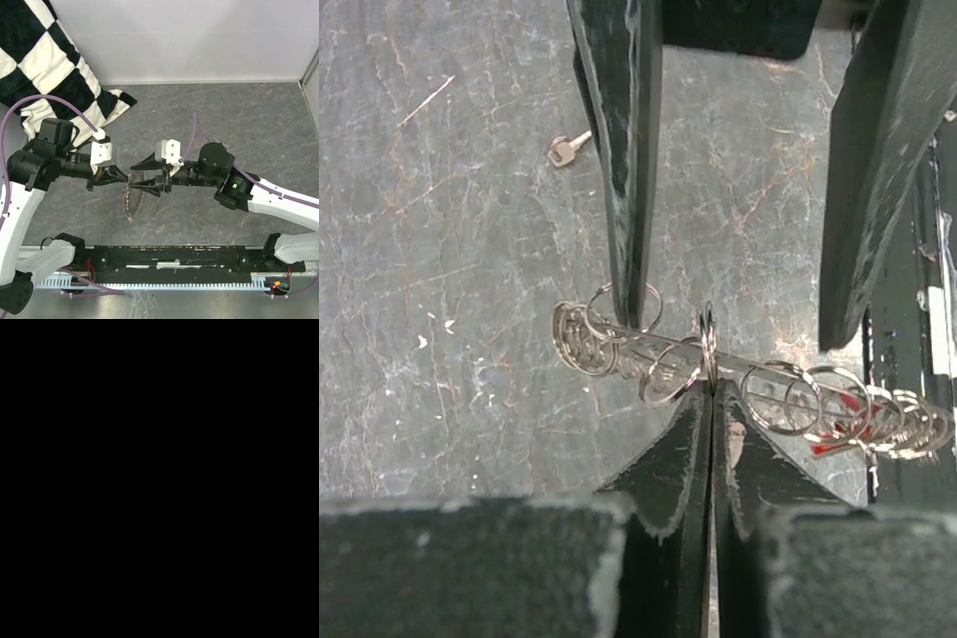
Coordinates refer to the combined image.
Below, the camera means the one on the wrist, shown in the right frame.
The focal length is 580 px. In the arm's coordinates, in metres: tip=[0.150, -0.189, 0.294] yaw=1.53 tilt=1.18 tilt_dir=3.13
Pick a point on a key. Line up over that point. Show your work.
Key: pixel (571, 149)
Spot straight below the gripper: (748, 461)
Offset right in the image ≈ -0.147 m
Offset up in the image ≈ 0.265 m
Image right, in the arm's axes = (cos(yaw), sin(yaw)) = (cos(1.53), sin(1.53)) = (0.041, 0.999)
Image up, in the arm's axes = (-sin(yaw), cos(yaw)) = (-0.999, 0.041)
Move = offset right × image right + offset up × image up = -0.147 × (0.041, 0.999) + 0.265 × (-0.999, 0.041) = (-0.271, -0.136) m
New position = tip + move = (0.150, -0.189) + (-0.271, -0.136) = (-0.121, -0.325) m
Length of the move = √((-0.271)² + (-0.136)²) = 0.303 m
Already lined up (within 0.02 m)? 0.303 ≥ 0.02, so no
